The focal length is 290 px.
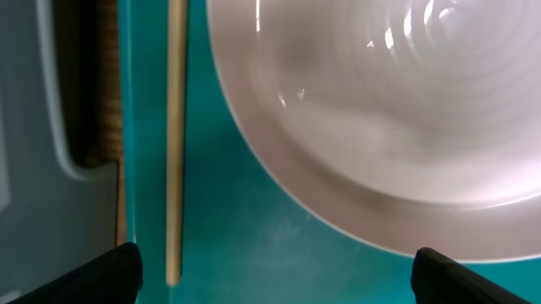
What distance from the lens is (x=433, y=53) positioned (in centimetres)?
10.5

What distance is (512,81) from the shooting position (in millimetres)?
104

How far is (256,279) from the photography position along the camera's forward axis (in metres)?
0.156

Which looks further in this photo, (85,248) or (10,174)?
(85,248)

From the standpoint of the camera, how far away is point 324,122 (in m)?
0.122

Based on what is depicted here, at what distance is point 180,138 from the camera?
0.442ft

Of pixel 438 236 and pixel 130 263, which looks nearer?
pixel 130 263

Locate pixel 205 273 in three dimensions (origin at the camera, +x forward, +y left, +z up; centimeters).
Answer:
(16.1, 3.6, -6.7)

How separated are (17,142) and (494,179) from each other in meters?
0.176

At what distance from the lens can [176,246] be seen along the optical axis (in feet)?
0.503

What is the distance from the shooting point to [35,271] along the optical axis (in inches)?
4.73

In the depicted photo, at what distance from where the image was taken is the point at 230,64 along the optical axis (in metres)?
0.122

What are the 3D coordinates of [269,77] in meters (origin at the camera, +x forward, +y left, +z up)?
(0.123, 0.000, 0.031)

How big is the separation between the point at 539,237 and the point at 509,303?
0.071m

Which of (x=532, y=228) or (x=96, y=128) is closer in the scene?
(x=532, y=228)

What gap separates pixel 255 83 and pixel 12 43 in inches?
3.13

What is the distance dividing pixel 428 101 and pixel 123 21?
12.1 cm
